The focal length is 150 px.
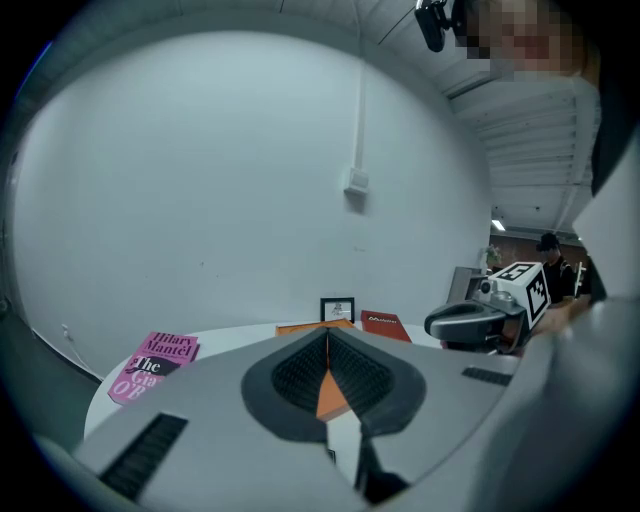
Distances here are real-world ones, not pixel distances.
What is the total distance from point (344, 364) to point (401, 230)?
28.96 inches

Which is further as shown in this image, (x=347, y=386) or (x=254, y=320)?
(x=254, y=320)

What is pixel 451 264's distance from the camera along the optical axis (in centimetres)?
92.1

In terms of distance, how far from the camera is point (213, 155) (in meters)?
0.39

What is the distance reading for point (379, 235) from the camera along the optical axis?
2.118 feet

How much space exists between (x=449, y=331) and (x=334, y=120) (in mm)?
747

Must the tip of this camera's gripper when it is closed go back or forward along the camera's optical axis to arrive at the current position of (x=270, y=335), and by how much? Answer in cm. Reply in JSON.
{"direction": "forward", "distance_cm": 34.9}

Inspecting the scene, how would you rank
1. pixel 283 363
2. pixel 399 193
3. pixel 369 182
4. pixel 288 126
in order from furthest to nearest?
pixel 399 193, pixel 369 182, pixel 288 126, pixel 283 363

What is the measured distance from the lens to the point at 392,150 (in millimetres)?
608

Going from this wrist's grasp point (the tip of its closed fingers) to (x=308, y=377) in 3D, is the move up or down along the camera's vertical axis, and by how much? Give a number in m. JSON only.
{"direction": "down", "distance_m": 0.023}

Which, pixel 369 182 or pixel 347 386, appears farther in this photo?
pixel 369 182

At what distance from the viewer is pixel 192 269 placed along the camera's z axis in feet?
1.39

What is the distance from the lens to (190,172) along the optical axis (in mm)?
372

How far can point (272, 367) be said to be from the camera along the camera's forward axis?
0.183 ft

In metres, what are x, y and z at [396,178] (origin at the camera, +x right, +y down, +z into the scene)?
(0.356, -0.365, 0.636)

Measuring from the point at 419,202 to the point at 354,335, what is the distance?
86.0 centimetres

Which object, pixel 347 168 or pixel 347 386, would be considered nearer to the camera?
pixel 347 386

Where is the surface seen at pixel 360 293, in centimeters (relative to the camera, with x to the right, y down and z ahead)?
(17.3, 17.6, 65.8)

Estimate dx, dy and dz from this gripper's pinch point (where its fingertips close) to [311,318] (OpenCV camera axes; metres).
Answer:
(-0.052, 0.211, 0.484)

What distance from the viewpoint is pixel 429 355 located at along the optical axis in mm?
54

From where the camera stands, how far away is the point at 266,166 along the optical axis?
1.494 ft

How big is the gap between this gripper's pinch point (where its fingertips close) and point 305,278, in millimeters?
458

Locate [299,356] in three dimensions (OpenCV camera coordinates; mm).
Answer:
(-12, 56, 73)

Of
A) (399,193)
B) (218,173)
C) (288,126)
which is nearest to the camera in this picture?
(218,173)

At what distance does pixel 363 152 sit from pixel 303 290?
2.051 feet

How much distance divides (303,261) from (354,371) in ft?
1.59

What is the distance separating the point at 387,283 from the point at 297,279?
1.461 ft
